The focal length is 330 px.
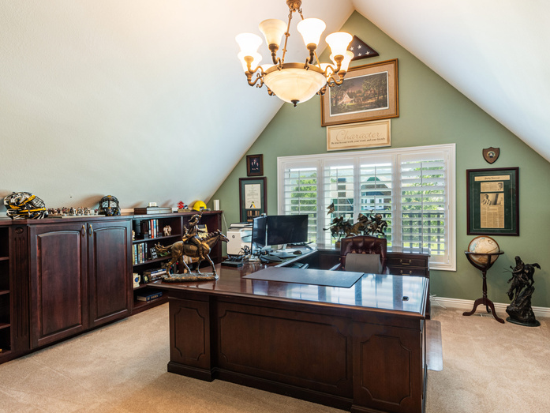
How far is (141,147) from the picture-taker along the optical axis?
13.5 feet

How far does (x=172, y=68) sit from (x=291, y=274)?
242cm

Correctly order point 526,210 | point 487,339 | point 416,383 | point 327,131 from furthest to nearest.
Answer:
point 327,131, point 526,210, point 487,339, point 416,383

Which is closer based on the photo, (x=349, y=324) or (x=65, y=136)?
(x=349, y=324)

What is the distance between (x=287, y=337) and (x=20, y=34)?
2863 mm

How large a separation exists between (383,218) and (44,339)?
4166 millimetres

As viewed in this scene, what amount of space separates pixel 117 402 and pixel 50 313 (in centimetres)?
157

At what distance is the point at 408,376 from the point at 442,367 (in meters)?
1.06

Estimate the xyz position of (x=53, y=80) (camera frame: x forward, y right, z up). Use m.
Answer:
(2.90, -1.79, 1.02)

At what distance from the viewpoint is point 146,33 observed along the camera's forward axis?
3.10 m

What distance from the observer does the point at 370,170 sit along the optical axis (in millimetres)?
4774

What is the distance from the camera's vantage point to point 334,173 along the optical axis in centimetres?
503

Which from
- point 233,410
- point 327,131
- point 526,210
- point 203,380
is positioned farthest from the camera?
point 327,131

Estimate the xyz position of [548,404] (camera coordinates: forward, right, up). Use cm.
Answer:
(215, 191, -138)

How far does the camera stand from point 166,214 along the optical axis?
495 cm

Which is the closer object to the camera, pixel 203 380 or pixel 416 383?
pixel 416 383

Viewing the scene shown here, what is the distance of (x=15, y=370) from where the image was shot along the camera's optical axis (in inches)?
122

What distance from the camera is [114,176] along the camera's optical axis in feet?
14.0

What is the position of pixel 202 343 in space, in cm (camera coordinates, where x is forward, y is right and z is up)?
(276, -58, -112)

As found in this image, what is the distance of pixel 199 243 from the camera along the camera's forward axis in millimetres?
2834

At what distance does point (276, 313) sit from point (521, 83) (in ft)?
9.38

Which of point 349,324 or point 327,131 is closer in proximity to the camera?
point 349,324

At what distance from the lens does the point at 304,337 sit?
94.0 inches
